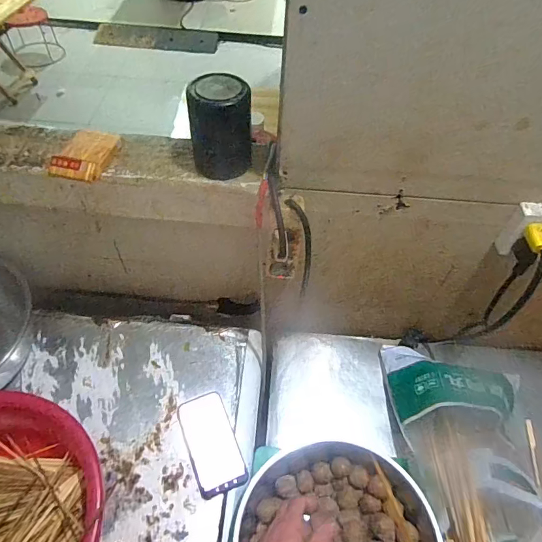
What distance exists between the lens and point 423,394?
79.5 cm

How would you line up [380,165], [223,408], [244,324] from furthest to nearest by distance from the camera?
1. [244,324]
2. [223,408]
3. [380,165]

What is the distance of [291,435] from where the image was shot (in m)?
0.844

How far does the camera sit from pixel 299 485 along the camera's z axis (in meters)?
0.718

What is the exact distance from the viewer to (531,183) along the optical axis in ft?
1.921

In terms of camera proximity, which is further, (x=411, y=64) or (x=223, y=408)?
(x=223, y=408)

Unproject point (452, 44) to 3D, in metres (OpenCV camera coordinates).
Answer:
(0.195, -0.244, 0.444)

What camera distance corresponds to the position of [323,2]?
1.377 feet

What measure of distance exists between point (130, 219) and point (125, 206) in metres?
0.040

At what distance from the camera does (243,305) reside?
929 mm

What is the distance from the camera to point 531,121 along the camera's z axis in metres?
0.513

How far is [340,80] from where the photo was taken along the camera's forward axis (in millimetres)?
483

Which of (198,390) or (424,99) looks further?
(198,390)

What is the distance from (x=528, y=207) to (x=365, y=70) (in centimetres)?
33.4

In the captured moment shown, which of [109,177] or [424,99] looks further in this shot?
[109,177]

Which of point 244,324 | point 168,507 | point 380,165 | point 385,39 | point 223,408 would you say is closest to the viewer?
point 385,39

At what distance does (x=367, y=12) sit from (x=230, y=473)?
0.682 meters

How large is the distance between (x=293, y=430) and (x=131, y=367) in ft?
1.155

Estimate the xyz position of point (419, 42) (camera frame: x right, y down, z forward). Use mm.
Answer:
(159, -246, 443)

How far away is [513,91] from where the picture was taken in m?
0.483

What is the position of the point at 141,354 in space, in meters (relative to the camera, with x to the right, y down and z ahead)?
(-0.263, 0.169, 0.836)

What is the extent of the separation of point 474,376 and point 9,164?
34.64 inches

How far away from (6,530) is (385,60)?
0.773 metres
